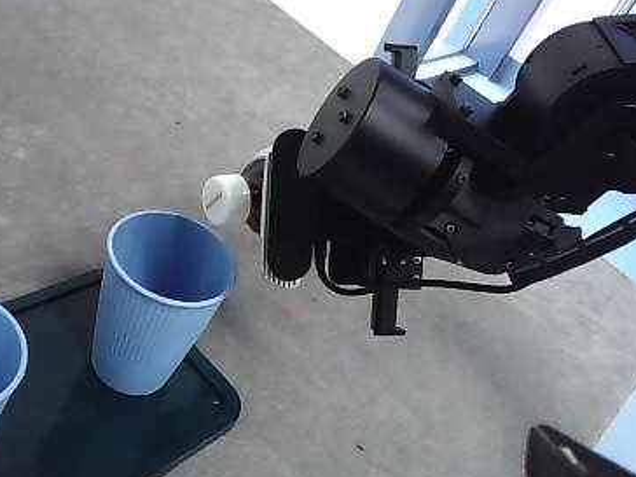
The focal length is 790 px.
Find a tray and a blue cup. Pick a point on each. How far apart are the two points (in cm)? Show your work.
Tray: pixel (76, 446), depth ≈ 49.5 cm
Blue cup: pixel (168, 278), depth ≈ 53.9 cm
Difference in the image plane ≈ 11.7 cm
Depth difference = 53.9 − 49.5 = 4.4 cm
Total distance = √(difference in the image plane² + depth difference²) = √(11.7² + 4.4²) = 12.5 cm
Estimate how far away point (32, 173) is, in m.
0.672
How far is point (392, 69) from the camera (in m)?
0.372
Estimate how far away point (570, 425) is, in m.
0.699
